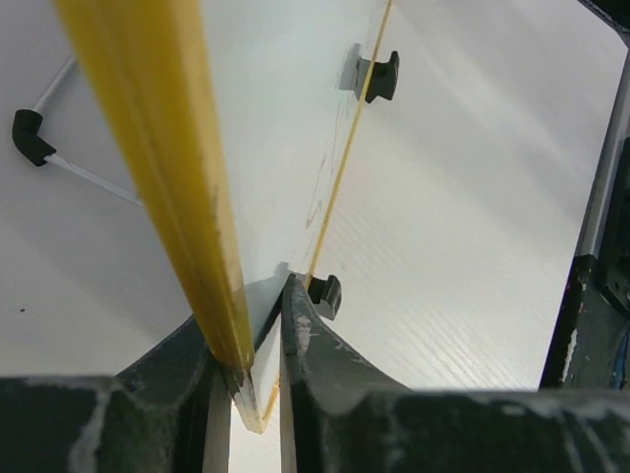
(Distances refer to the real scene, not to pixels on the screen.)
Q: How much is the distance from the point at (123, 254) to the point at (484, 130)?
A: 0.287 m
Q: Does the camera see the point at (484, 130) at a greater distance than the point at (118, 31)? (Y/N)
A: Y
Q: Quick one: how much further out is the point at (542, 49) than the point at (123, 254)?
A: 0.237 m
Q: Can you tell how much farther the camera is from the point at (550, 207) than from the point at (393, 289)?
A: 0.111 m
